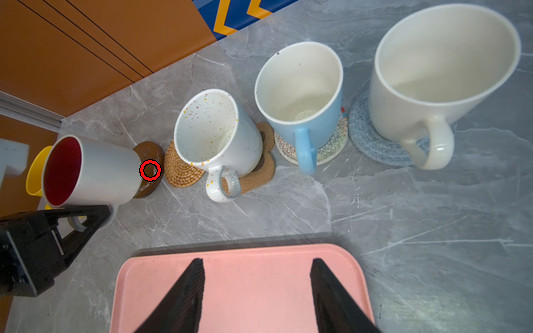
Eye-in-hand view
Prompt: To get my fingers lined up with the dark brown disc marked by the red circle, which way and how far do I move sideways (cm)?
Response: 20.7 centimeters to the left

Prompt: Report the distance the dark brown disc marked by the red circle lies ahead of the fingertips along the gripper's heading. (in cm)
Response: approx. 25.5 centimeters

